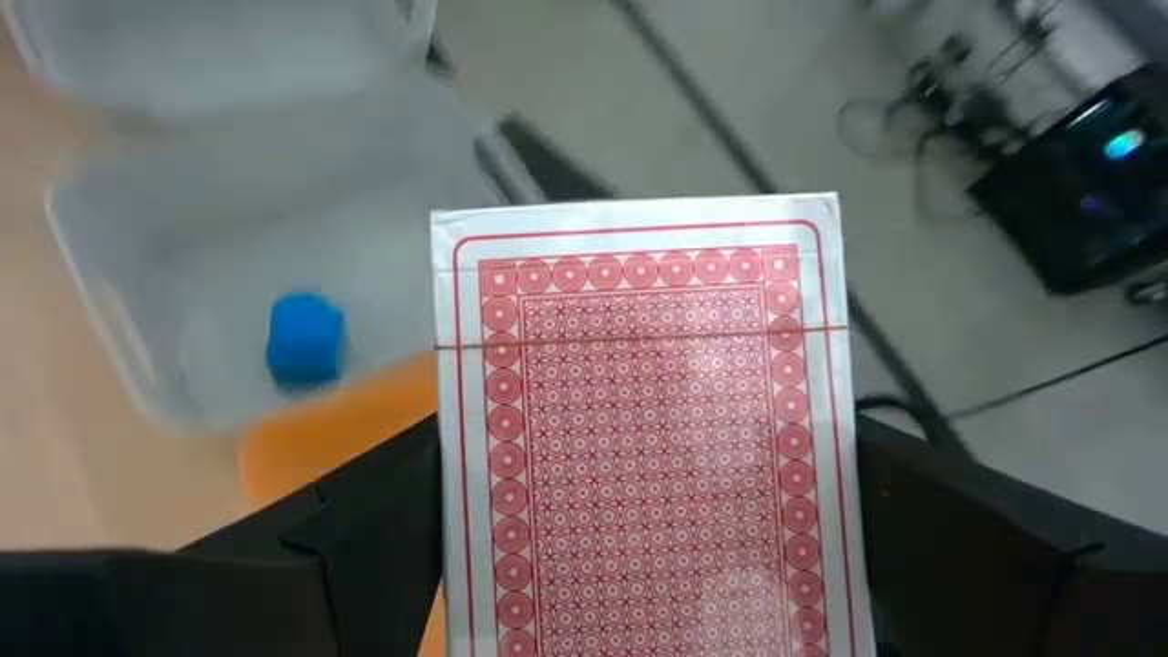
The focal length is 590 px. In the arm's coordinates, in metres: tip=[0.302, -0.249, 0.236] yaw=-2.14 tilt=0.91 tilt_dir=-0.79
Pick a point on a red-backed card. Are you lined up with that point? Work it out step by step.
Red-backed card: pixel (646, 400)
Going straight down, the gripper lands at: (643, 433)
Gap right in the image ≈ -0.008 m
Gap up in the image ≈ -0.003 m
Image right, in the arm's axes = (cos(yaw), sin(yaw)) = (cos(-2.14), sin(-2.14)) = (-0.539, -0.842)
Image up, in the arm's axes = (-sin(yaw), cos(yaw)) = (0.842, -0.539)
Move = gap right × image right + gap up × image up = -0.008 × (-0.539, -0.842) + (-0.003) × (0.842, -0.539) = (0.002, 0.008) m
Goal = tip + move = (0.302, -0.249) + (0.002, 0.008) = (0.304, -0.241) m
Distance to move = √(0.002² + 0.008²) = 0.008 m
Lined up (within 0.02 m)? 0.008 < 0.02, so yes
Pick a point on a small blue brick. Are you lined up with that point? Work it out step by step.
Small blue brick: pixel (305, 329)
Going straight down, the gripper lands at: (643, 433)
Gap right in the image ≈ -0.100 m
Gap up in the image ≈ 0.096 m
Image right, in the arm's axes = (cos(yaw), sin(yaw)) = (cos(-2.14), sin(-2.14)) = (-0.539, -0.842)
Image up, in the arm's axes = (-sin(yaw), cos(yaw)) = (0.842, -0.539)
Move = gap right × image right + gap up × image up = -0.100 × (-0.539, -0.842) + 0.096 × (0.842, -0.539) = (0.135, 0.032) m
Goal = tip + move = (0.302, -0.249) + (0.135, 0.032) = (0.437, -0.217) m
Distance to move = √(0.135² + 0.032²) = 0.139 m
Lined up (within 0.02 m)? 0.139 ≥ 0.02, so no
